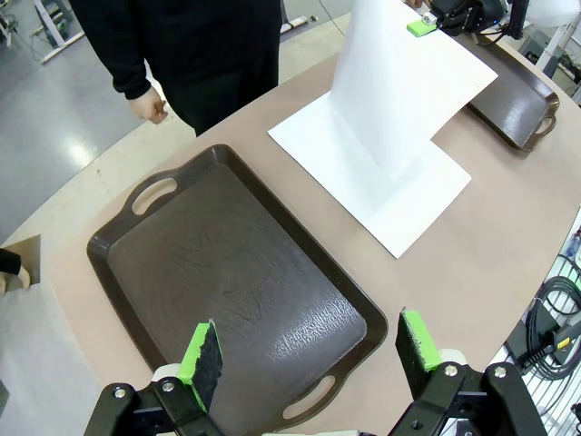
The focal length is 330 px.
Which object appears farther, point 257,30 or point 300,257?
point 257,30

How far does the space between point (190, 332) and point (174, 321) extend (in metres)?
0.029

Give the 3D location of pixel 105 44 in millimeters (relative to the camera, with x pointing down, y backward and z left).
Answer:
(-331, -488, 343)

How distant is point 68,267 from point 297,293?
389mm

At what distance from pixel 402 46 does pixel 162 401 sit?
16.53 inches

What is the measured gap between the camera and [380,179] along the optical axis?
20.08 inches

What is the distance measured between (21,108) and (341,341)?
2.892 meters

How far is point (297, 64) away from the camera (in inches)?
73.62

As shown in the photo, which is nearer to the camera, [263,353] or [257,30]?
[263,353]

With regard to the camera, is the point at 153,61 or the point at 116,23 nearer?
the point at 116,23

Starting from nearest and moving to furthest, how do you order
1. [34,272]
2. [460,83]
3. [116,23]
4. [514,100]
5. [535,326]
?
[460,83]
[116,23]
[535,326]
[514,100]
[34,272]

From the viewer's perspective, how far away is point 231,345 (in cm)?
41.6

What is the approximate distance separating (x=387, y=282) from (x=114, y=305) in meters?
0.394

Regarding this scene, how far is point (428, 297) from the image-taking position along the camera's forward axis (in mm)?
435

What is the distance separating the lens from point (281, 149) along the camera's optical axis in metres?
0.538

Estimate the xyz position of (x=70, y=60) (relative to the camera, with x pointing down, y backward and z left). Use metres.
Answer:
(-1.340, -2.094, 1.832)

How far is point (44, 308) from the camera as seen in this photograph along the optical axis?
130.5 cm

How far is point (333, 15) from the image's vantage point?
207.2 cm

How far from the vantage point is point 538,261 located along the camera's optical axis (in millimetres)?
447

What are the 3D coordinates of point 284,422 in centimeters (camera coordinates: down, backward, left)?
(25.6, -35.8, 0.4)

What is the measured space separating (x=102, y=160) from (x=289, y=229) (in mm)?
1616

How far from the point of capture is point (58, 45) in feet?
7.077

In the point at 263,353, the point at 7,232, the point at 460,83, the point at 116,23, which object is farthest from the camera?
the point at 7,232
